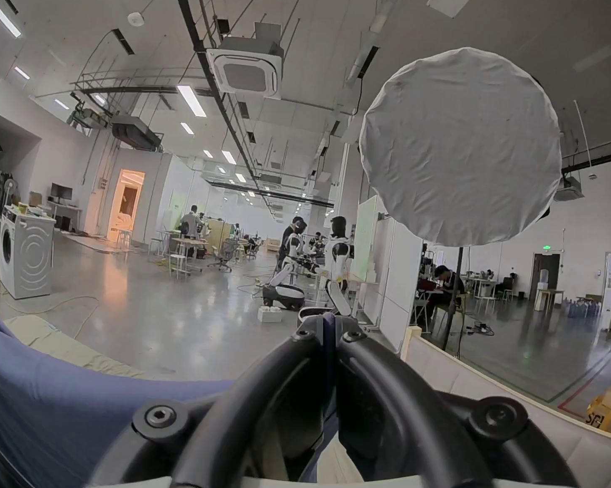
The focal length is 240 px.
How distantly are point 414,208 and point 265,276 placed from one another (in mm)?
5548

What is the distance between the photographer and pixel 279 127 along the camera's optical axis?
23.532ft

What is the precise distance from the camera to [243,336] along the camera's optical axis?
2.64m

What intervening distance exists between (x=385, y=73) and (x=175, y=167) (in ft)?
20.93

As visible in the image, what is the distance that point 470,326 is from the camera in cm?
378.0

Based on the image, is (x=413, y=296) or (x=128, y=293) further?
(x=128, y=293)

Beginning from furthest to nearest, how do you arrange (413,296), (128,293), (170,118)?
(170,118) > (128,293) > (413,296)

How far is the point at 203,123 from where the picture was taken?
253.86 inches

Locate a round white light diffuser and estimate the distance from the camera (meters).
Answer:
[462,148], 0.673 meters

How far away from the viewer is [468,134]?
0.63 meters

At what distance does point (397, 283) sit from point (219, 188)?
631.6 centimetres

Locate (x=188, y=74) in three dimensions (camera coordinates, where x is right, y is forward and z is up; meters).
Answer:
(-3.005, 4.361, 4.003)

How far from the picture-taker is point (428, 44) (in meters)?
2.86

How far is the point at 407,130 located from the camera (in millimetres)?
758

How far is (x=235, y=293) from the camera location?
14.392ft

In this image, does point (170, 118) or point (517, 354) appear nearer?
point (517, 354)

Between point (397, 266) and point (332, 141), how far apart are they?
209.61 inches

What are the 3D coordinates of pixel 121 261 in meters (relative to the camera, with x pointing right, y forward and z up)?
(-4.177, 4.392, -0.504)

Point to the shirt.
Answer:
(15,375)
